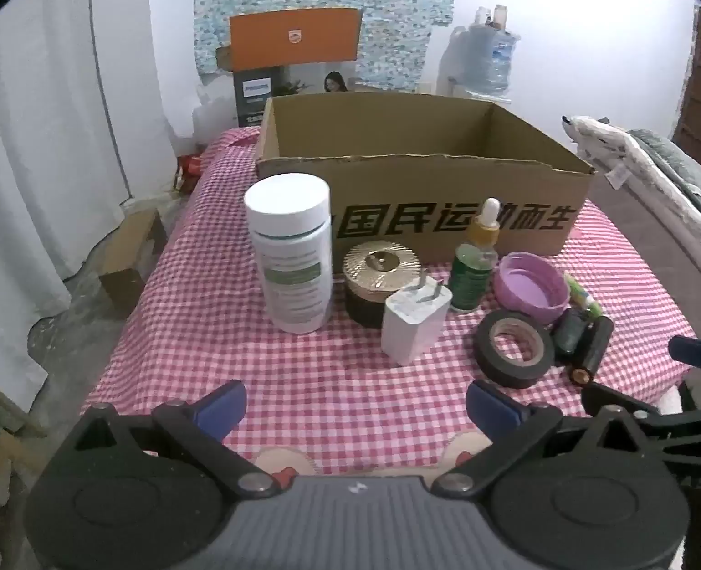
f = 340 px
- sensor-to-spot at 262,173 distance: 204 mm
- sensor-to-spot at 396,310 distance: 213 mm
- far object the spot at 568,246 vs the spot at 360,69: The spot at 360,69
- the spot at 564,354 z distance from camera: 225 mm
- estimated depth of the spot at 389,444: 197 mm
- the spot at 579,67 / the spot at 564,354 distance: 2183 mm
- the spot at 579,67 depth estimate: 1386 mm
